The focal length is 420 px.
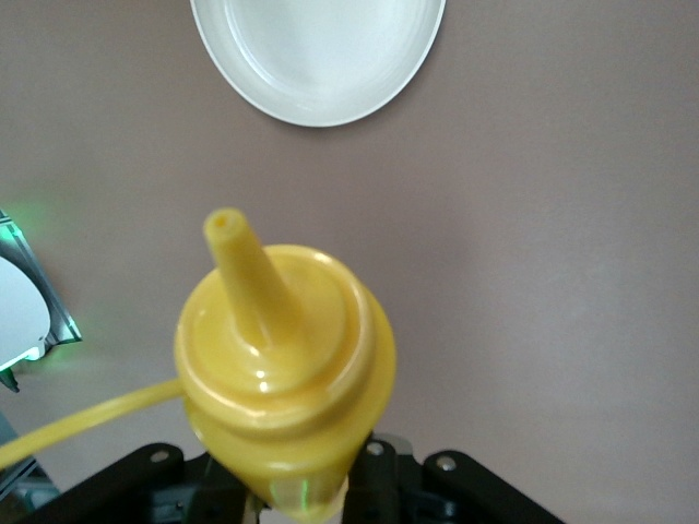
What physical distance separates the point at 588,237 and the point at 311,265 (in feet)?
1.08

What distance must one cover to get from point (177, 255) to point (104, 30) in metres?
0.23

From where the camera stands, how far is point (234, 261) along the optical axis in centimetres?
8.0

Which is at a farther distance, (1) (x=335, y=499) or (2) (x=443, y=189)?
(2) (x=443, y=189)

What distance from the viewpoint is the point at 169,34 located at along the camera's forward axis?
373 millimetres

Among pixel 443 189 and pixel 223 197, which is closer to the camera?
pixel 443 189

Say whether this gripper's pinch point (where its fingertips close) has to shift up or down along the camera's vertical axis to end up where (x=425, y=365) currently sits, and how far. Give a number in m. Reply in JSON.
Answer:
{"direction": "down", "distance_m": 0.047}

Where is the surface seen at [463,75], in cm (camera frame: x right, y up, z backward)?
(8.7, 14.7, -32.8)

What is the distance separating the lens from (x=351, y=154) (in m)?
0.38

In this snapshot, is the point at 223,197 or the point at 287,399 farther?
the point at 223,197

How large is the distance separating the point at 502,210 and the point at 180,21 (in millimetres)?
325

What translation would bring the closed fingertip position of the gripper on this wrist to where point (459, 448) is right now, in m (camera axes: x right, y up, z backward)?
(0.133, -0.150, -0.314)

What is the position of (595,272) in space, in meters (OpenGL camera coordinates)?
(0.210, -0.007, -0.362)

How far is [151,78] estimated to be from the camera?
393 mm

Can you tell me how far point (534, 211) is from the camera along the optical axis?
355mm

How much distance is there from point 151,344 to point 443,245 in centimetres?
39.1

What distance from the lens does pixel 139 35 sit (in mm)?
380

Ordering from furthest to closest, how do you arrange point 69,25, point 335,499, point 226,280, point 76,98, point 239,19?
point 76,98
point 69,25
point 239,19
point 335,499
point 226,280

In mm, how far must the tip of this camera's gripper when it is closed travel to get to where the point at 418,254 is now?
253

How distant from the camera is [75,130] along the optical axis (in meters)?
0.44

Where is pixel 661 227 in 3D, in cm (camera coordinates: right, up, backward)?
(24.8, 2.9, -33.6)

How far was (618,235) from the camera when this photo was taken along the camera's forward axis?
34.6 centimetres

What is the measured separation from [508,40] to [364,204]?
0.564ft

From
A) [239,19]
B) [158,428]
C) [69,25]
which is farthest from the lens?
[158,428]

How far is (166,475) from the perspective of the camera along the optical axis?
0.10 m

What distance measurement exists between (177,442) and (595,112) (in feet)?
2.10

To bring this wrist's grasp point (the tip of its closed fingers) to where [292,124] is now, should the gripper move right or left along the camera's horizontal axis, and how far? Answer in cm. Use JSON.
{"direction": "left", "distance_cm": 4.3}
